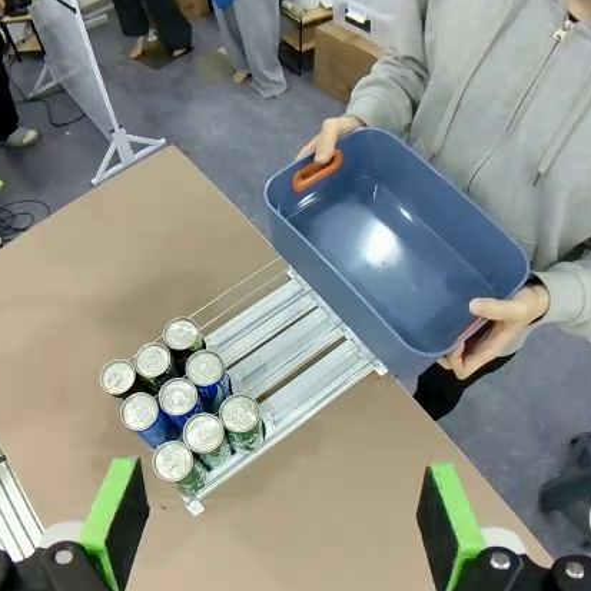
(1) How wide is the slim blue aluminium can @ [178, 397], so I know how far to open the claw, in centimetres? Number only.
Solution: 5.5
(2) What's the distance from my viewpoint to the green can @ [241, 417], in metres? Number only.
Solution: 0.646
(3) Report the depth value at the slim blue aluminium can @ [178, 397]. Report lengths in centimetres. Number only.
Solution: 65.8
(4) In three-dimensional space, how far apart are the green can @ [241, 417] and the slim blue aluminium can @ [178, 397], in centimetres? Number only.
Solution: 8.7
